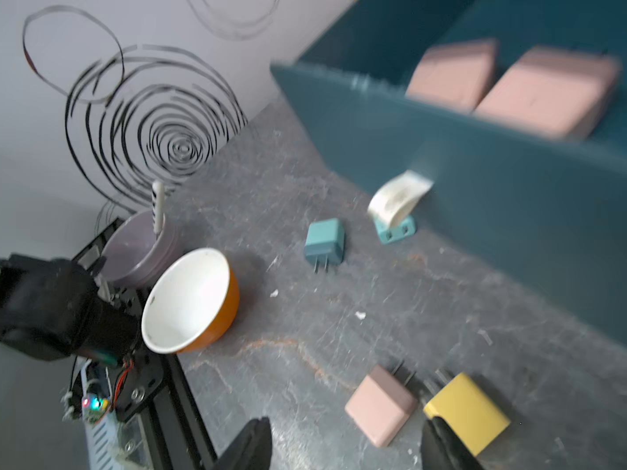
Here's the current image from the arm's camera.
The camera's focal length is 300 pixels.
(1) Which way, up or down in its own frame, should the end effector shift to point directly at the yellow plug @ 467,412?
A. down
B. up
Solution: A.
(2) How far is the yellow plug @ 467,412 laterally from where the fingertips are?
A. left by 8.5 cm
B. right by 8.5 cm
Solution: B.
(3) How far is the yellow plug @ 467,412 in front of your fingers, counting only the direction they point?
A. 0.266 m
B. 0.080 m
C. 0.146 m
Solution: B.
